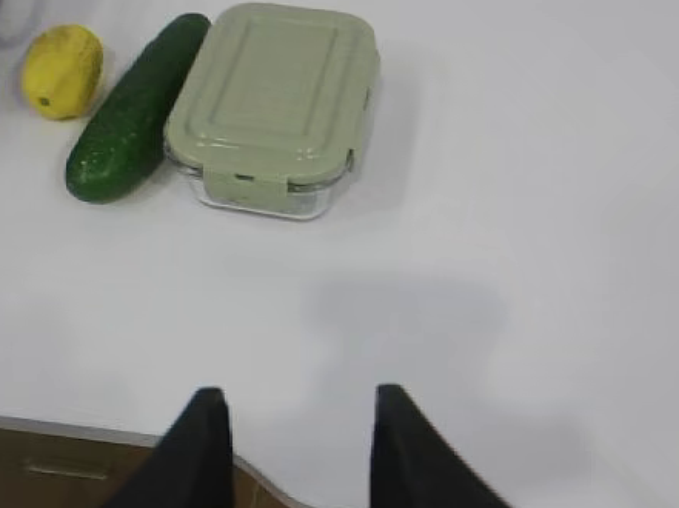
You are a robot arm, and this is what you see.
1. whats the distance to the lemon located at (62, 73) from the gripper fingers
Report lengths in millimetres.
approx 405 mm
